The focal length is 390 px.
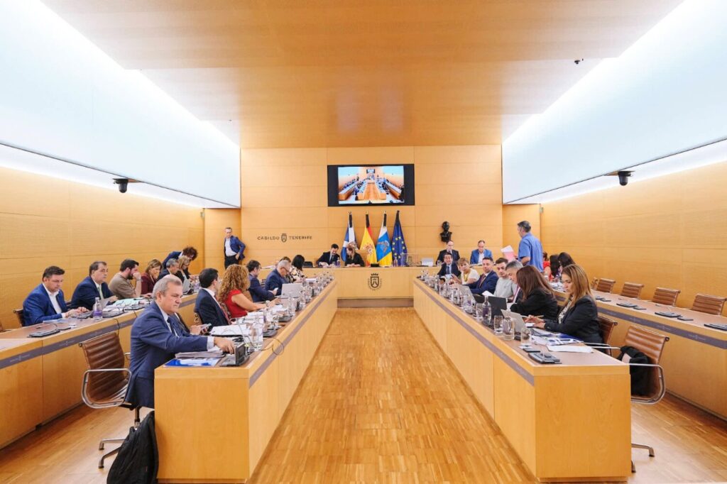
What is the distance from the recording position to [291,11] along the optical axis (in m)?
4.39

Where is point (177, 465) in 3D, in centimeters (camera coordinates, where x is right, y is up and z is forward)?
(-118, -141, 245)

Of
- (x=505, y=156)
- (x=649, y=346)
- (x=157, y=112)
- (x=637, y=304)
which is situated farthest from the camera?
(x=505, y=156)

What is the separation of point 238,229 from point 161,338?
9323 millimetres

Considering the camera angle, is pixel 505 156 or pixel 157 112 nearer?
pixel 157 112

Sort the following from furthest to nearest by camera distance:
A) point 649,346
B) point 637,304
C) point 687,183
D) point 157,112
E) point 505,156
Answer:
1. point 505,156
2. point 157,112
3. point 687,183
4. point 637,304
5. point 649,346

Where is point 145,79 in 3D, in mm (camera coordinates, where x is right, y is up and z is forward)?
(-3817, 2846, 6797)

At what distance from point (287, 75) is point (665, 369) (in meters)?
6.30

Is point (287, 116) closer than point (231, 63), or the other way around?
point (231, 63)

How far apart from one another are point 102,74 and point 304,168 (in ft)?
19.7

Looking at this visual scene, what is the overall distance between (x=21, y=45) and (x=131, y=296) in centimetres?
341

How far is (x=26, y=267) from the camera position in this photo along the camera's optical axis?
5531mm

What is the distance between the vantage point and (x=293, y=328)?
3971 millimetres

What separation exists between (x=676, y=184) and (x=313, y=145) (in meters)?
8.26

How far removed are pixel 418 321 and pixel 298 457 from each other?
528 cm

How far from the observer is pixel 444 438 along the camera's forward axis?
316 centimetres

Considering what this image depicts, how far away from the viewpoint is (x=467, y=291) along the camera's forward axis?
479cm

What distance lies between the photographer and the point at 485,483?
8.35ft

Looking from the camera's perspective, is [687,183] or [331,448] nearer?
[331,448]

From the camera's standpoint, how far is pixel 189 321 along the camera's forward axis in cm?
700

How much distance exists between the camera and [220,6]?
4285 mm

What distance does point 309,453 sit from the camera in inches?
117

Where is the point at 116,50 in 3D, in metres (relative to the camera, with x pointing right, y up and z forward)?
(-3.28, 2.56, 5.16)
